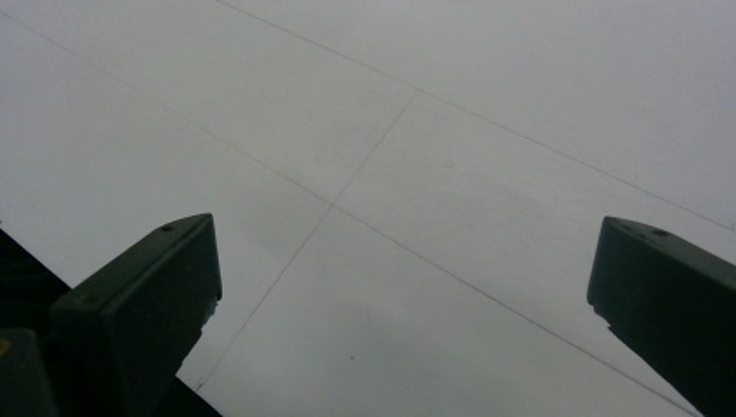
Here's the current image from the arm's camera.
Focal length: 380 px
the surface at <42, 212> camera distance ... 21.2 cm
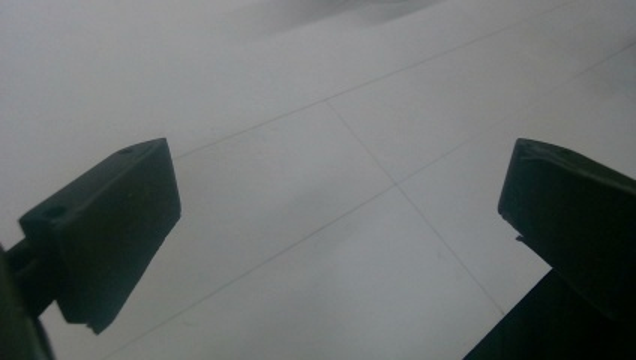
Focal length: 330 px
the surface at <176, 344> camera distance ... 16.7 cm
